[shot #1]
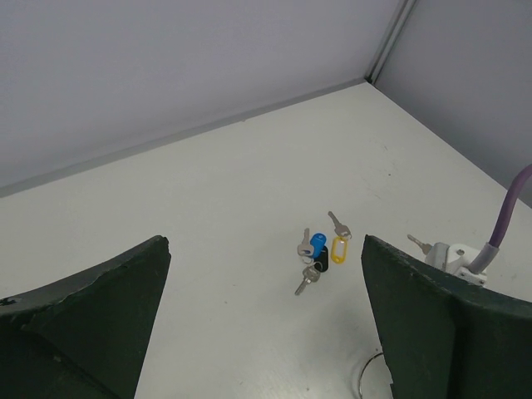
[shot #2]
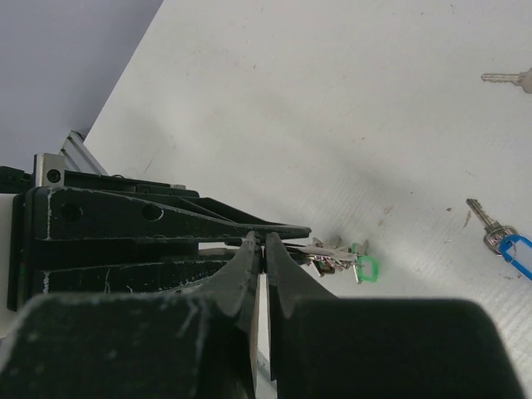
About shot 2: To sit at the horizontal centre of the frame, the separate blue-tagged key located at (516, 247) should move left.
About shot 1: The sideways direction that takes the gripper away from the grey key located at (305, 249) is left.
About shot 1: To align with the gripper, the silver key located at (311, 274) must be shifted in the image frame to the left.
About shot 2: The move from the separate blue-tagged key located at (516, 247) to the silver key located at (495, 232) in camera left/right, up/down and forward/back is 0.4 in to the left, 0.4 in up and 0.4 in forward.
